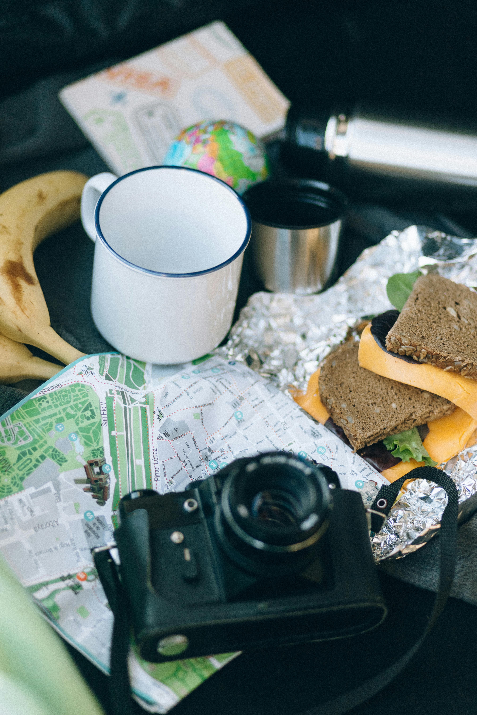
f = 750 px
[request] Next, the distance between the camera lens located at (273, 509) and the sandwich located at (377, 413).
[reply] Roughly 12.7cm.
[request] checking depth order, pixel (448, 21) or the black and steel cup nearer the camera?
[reply] The black and steel cup.
[request] Are the camera and the small globe separated by more than 30cm? (Y/N)
[reply] Y.
[request] depth of the sandwich located at (377, 413)
[reply] Roughly 45.0cm.
[request] So how far away from us is the camera lens located at (273, 509) in this picture?
[reply] Roughly 35.0cm.
[request] What's the distance from my viewpoint to the vintage film camera?
[reply] Roughly 33.6cm.
[request] From this vantage point, how far off is pixel (50, 394)?
[reply] Roughly 42.2cm.
[request] The small globe located at (221, 153) and the vintage film camera located at (245, 560): distance?
[reply] Roughly 27.0cm.
